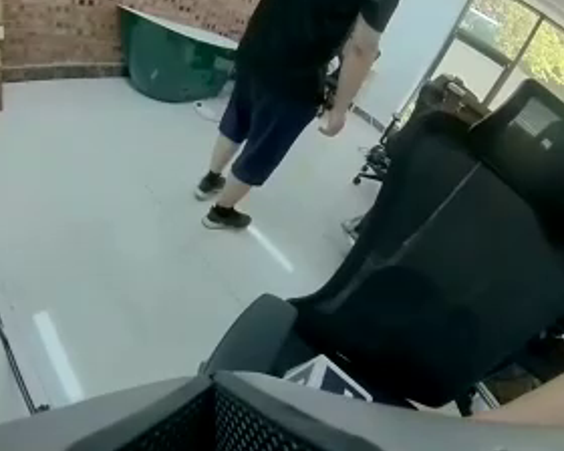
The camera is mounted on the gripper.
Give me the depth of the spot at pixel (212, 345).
1.08 m

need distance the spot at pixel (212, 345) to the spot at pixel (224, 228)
0.65 m

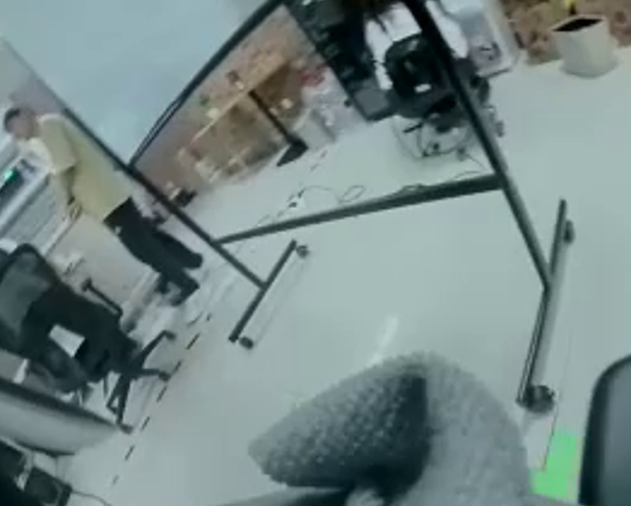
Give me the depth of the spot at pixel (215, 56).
0.72 m

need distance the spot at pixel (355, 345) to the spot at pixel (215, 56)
0.91 m

